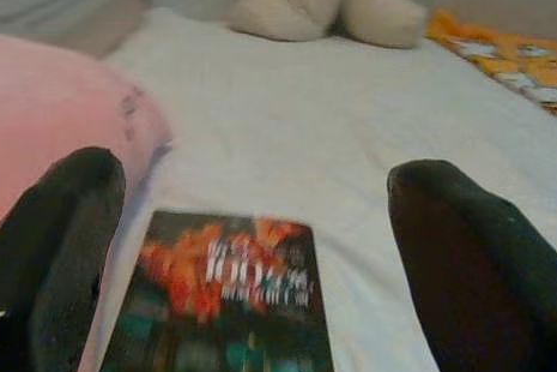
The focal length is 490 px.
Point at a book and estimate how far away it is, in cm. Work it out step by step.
Pixel: (223, 322)
Endpoints: (120, 314), (325, 314)
Size in the image = 325 − 120 = 205 px
True size ≈ 14.7 cm
Distance = focal length × true size / size in the image = 490 × 14.7 / 205 = 35.1 cm
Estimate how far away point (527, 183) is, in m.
0.599
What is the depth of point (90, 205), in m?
0.083
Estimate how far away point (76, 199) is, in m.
0.078
